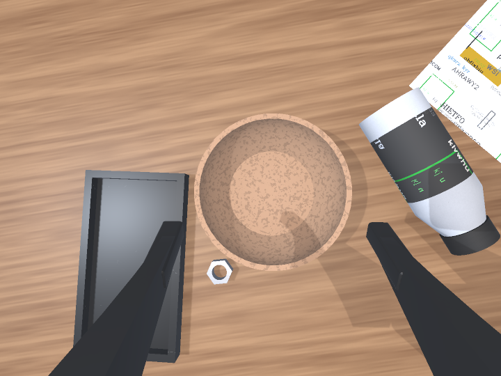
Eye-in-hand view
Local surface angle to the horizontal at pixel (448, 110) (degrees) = 0
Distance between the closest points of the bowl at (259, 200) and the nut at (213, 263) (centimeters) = 1.8
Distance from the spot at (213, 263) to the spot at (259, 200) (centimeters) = 5.5
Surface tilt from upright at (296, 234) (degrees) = 38
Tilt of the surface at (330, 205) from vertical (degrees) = 29
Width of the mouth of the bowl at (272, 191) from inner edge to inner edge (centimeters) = 9.2
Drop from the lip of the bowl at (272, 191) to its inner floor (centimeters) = 3.1
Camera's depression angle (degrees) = 86
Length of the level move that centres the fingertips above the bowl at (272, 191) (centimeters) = 1.9
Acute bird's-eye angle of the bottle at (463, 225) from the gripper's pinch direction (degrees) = 60
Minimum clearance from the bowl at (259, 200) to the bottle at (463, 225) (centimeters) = 2.8
